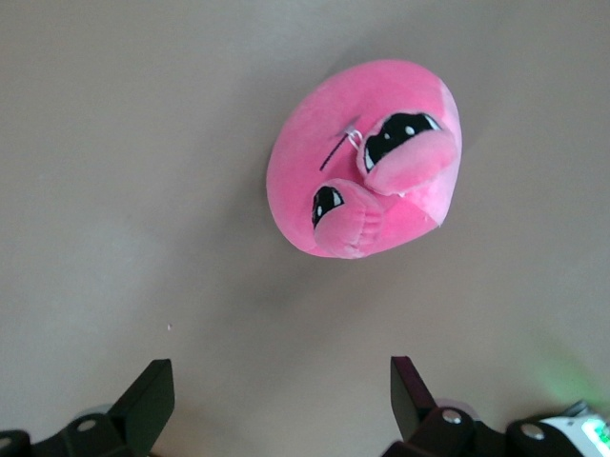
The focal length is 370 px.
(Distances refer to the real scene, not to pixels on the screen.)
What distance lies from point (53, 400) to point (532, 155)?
698 mm

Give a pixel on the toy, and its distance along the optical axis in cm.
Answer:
(367,171), 23.3 cm

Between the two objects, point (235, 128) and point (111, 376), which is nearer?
point (235, 128)

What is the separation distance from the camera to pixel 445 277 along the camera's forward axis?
461mm

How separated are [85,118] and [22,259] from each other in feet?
0.634

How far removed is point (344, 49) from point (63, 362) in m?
0.525

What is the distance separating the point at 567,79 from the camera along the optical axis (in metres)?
0.369

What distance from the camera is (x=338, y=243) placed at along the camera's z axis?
0.239m

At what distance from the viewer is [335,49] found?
0.351 metres

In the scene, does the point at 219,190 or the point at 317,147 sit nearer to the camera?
the point at 317,147

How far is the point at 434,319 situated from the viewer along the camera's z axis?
1.599 ft

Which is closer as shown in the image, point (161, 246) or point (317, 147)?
point (317, 147)

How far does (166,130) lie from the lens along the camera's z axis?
0.375 meters

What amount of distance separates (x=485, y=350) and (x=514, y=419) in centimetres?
16.2

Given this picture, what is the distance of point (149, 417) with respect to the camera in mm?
126

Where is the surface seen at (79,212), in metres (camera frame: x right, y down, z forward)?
(-0.254, -0.019, 0.408)

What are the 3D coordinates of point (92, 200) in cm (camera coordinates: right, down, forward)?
(-23.6, -3.3, 40.3)

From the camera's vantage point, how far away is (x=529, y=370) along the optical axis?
533mm
